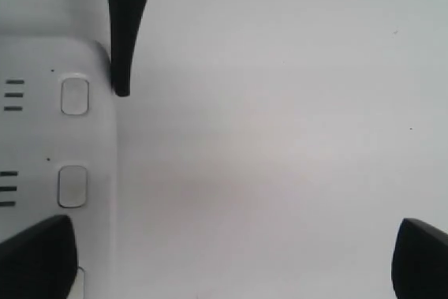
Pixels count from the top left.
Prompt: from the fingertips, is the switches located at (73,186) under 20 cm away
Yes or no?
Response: yes

